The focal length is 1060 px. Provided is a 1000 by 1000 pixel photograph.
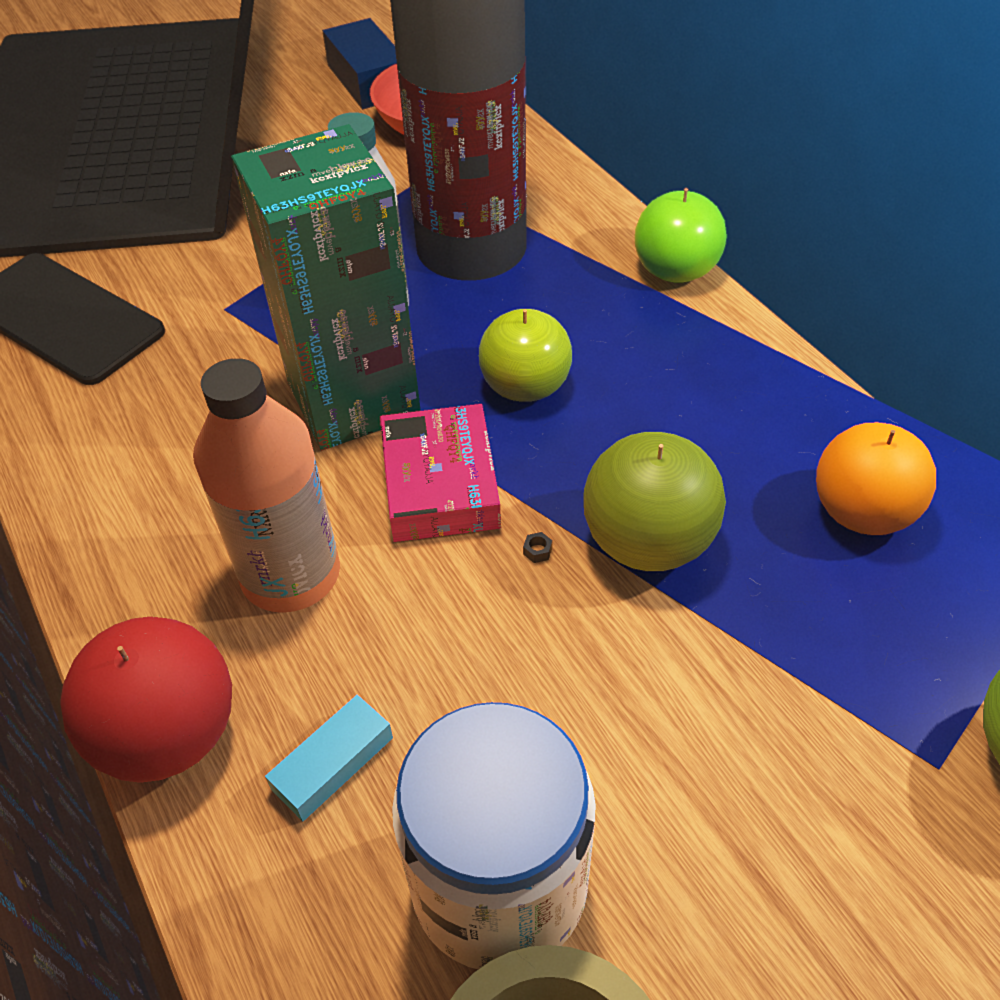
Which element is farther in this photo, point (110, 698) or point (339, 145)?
point (339, 145)

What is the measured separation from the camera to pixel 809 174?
3.925 feet

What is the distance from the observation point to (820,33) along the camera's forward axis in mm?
1095

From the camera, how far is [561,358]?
699mm

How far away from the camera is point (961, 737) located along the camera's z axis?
56.6cm

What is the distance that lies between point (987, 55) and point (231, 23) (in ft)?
2.354

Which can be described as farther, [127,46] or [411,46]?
[127,46]

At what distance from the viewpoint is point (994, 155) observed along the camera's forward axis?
97.4 centimetres

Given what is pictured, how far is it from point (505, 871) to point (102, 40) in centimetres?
96.1

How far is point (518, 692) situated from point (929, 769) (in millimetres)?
220

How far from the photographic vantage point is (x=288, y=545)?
1.913ft

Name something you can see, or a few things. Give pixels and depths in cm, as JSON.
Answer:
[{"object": "nut", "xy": [537, 540], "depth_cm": 65.2}, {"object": "phone", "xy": [72, 319], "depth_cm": 79.0}]

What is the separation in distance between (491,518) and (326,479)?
0.118 m

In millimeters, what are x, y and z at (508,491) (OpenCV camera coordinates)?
(5, -5, 682)

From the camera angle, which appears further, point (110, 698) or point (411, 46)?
point (411, 46)

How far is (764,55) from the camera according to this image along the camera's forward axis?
1.179m

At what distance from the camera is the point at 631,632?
61.3cm

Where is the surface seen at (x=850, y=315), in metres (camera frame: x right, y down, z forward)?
(0.408, -0.215, 1.235)
